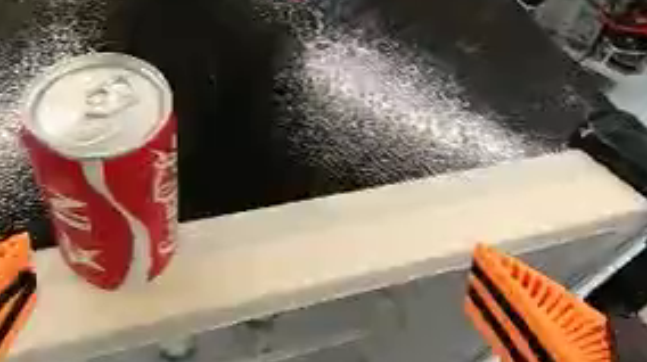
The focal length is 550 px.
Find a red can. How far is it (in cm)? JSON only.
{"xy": [105, 192], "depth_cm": 21.0}
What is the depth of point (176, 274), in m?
0.28
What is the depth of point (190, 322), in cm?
26.4
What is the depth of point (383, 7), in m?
0.44
